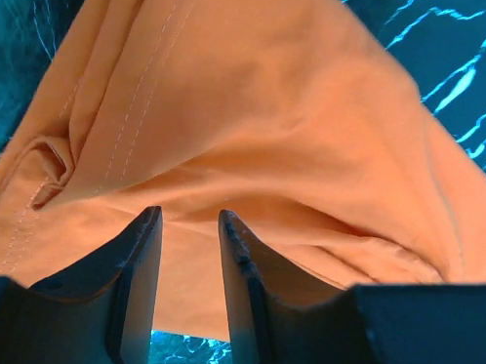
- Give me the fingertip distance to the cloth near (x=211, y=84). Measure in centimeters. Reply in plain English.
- Estimated at 5.3 cm.
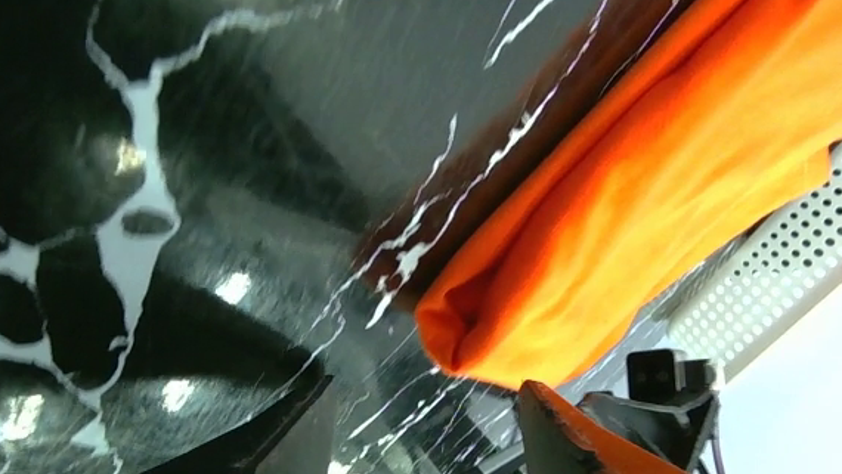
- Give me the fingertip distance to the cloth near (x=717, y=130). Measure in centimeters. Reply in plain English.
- Estimated at 10.6 cm.
